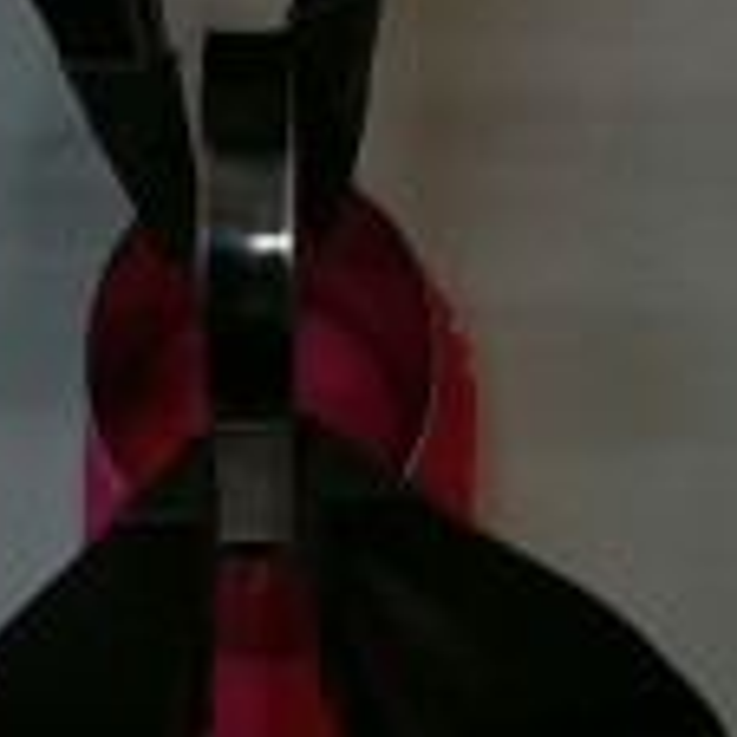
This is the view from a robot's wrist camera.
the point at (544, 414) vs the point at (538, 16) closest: The point at (544, 414).
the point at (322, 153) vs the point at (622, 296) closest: The point at (322, 153).
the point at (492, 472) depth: 191mm.
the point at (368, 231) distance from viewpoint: 184mm.
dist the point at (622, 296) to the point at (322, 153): 75mm.
